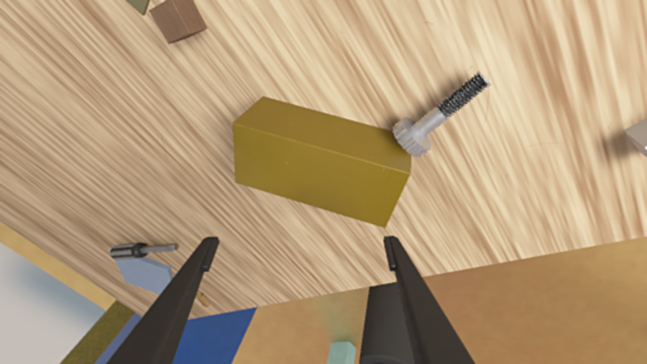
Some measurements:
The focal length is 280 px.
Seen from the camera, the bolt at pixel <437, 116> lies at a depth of 17.6 centimeters.
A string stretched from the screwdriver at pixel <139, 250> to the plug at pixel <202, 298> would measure 12.8 centimeters.
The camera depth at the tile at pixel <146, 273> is 45.3 centimeters.
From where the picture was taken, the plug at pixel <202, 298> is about 45.3 centimeters away.
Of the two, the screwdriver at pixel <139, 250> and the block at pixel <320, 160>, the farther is the screwdriver.
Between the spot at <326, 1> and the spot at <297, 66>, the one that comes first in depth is the spot at <326, 1>.
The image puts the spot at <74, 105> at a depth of 27.8 centimeters.
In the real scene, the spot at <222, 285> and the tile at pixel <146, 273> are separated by 13.6 centimeters, point to point.
